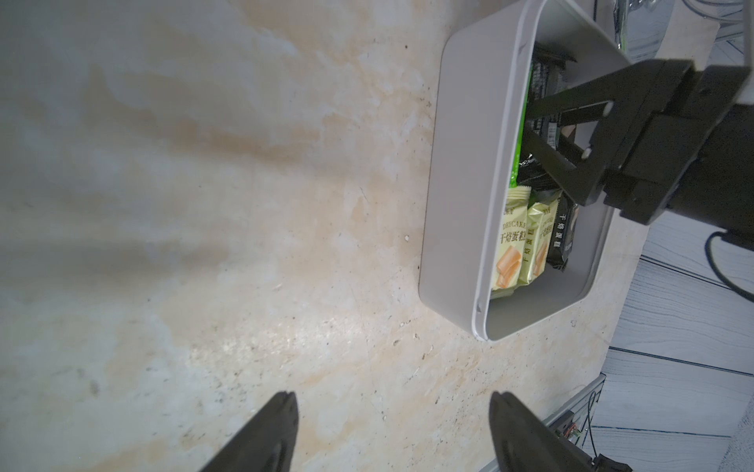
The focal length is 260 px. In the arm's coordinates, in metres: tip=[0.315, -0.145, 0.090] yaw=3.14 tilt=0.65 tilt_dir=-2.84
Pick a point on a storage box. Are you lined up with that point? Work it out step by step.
Storage box: pixel (485, 63)
Where the gripper would land, going straight down: (307, 306)
Error right in the picture ~ 0.093 m
Error up in the picture ~ 0.122 m
Picture right, in the arm's axes = (cos(yaw), sin(yaw)) = (cos(3.14), sin(3.14)) = (-1.000, 0.002)
Picture up, in the arm's axes = (-sin(yaw), cos(yaw)) = (-0.002, -1.000)
Move = error right * picture right + error up * picture up = 0.093 * (-1.000, 0.002) + 0.122 * (-0.002, -1.000) = (-0.093, -0.122) m
Target = tip + move = (0.315, -0.145) + (-0.093, -0.122) = (0.222, -0.267) m
Distance to move = sqrt((-0.093)**2 + (-0.122)**2) = 0.153 m
Lined up (within 0.02 m)? 0.153 >= 0.02, so no
